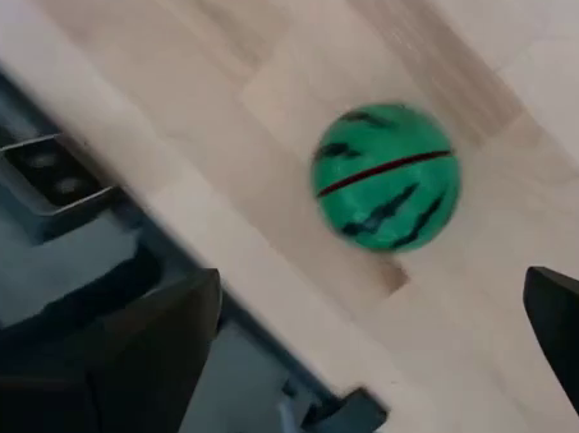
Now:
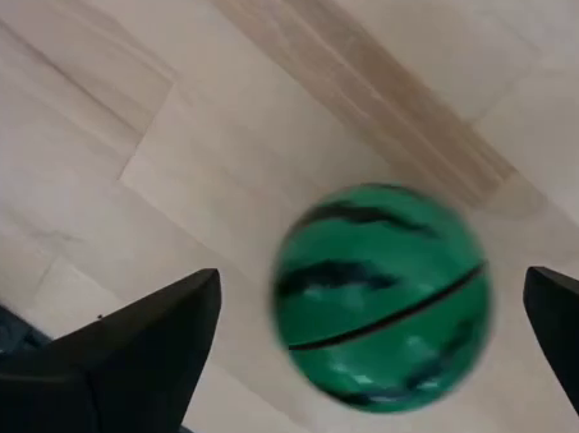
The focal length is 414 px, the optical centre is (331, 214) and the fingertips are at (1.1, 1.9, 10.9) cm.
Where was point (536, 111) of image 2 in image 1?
[543, 65]
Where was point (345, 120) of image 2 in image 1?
[405, 62]
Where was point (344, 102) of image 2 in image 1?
[405, 49]
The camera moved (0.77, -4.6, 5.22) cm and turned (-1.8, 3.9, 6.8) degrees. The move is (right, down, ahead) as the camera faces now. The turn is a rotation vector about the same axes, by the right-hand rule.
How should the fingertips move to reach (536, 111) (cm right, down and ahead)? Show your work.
Match in image 1: (543, 65)
Lens distortion: small
Corrected for the turn = (543, 65) rotated by (1.8, -3.9, -6.8) degrees = (492, 33)
Parallax in y = 33 - 111 = -78 px
Pixels from centre = 33 - 214 = -181 px
Depth = (focal length · move down - pixels from centre · move ahead) / parallax = (414 · (-4.6) - (-181) · 5.22) / (-78) = (-1904.4 - (-944.82)) / (-78) = -959.58 / (-78) = 12.3 cm
Right of the camera = (x - centre x) · depth / focal length = (536 - 331) · 12.3 / 414 = 6.1 cm
Down from the camera = (y - centre y) · depth / focal length = (111 - 214) · 12.3 / 414 = -3.1 cm
From the fingertips = (right, down, depth) - fingertips = (6.1, -3.1, 12.3) - (1.1, 1.9, 10.9) = (5.0, -5.0, 1.4) cm
Between the fingers? no
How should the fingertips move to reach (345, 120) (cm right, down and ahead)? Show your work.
Match in image 1: (405, 62)
Lens distortion: small
Corrected for the turn = (405, 62) rotated by (1.8, -3.9, -6.8) degrees = (358, 42)
Parallax in y = 42 - 120 = -78 px
Pixels from centre = 42 - 214 = -172 px
Depth = (focal length · move down - pixels from centre · move ahead) / parallax = (414 · (-4.6) - (-172) · 5.22) / (-78) = (-1904.4 - (-897.84)) / (-78) = -1006.56 / (-78) = 12.9 cm
Right of the camera = (x - centre x) · depth / focal length = (345 - 331) · 12.9 / 414 = 0.4 cm
Down from the camera = (y - centre y) · depth / focal length = (120 - 214) · 12.9 / 414 = -2.9 cm
From the fingertips = (right, down, depth) - fingertips = (0.4, -2.9, 12.9) - (1.1, 1.9, 10.9) = (-0.7, -4.8, 2.0) cm
Between the fingers? no
